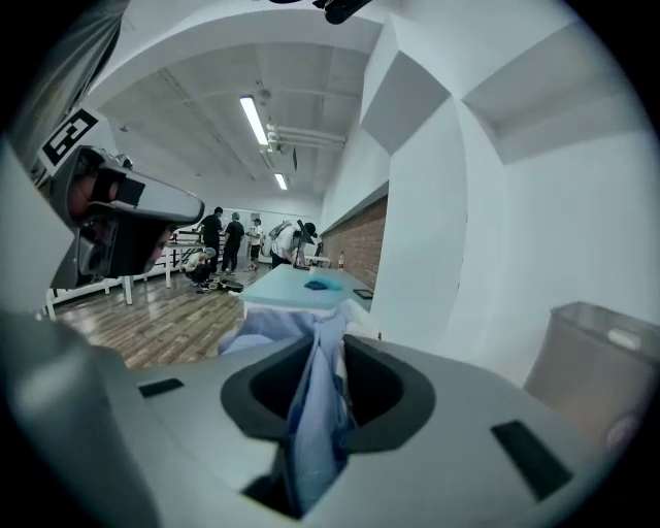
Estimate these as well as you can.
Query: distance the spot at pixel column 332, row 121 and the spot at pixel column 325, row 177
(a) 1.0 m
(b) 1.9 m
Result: b
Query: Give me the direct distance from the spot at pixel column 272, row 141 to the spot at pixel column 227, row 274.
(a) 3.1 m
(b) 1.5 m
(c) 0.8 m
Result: a
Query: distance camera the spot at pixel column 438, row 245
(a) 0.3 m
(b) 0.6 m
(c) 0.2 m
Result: a
